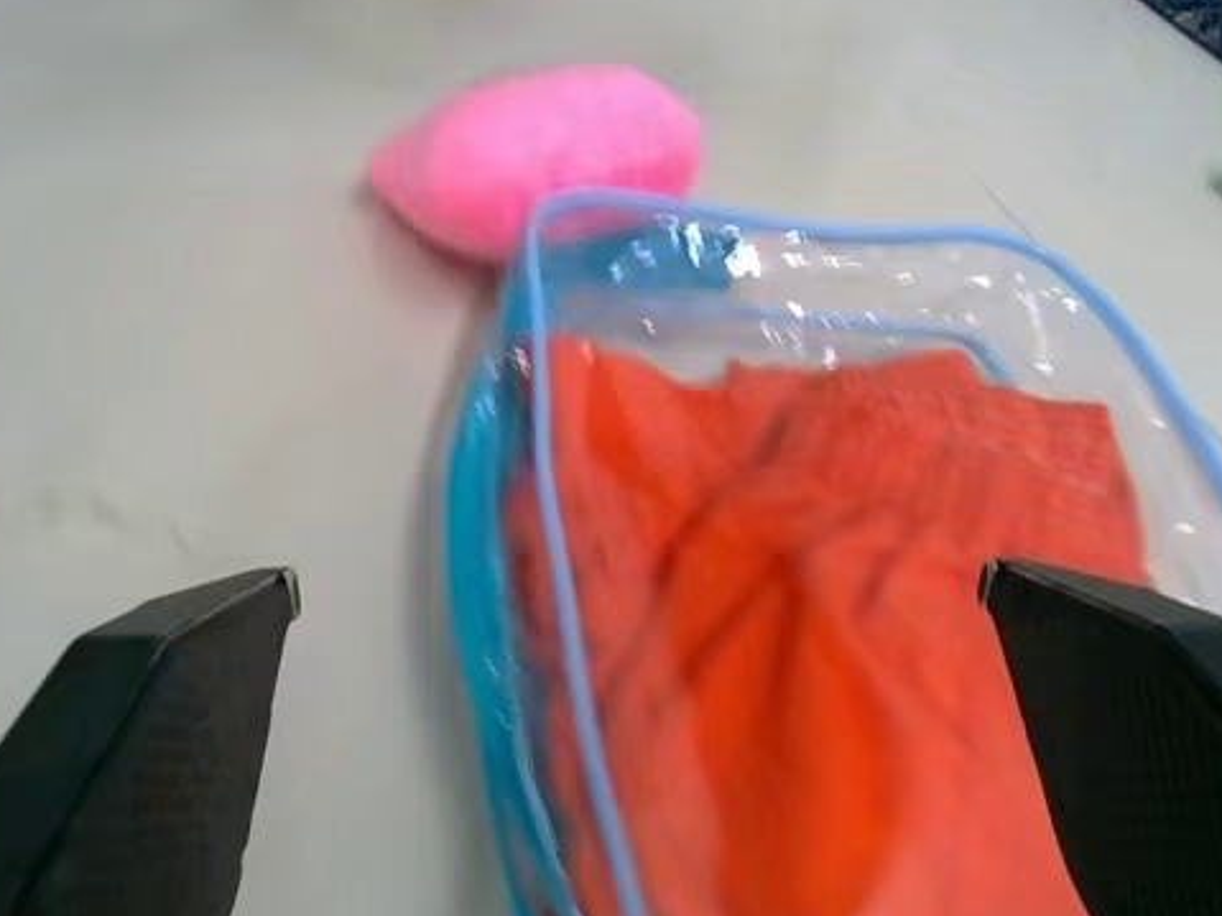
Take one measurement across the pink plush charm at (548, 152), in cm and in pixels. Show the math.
True size ≈ 9.3 cm
Edge pixels: (397, 211), (683, 100)
Size in the image = sqrt((683 - 397)^2 + (211 - 100)^2) = 307 px
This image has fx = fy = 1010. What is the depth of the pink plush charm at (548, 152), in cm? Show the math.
Distance from the camera = focal length * true size / size in the image = 1010 * 9.3 / 307 = 30.6 cm
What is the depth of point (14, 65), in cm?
33.2
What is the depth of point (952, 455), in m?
0.272
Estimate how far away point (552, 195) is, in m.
0.280
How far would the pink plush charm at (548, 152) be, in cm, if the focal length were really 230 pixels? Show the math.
Distance from the camera = focal length * true size / size in the image = 230 * 9.3 / 307 = 7.0 cm
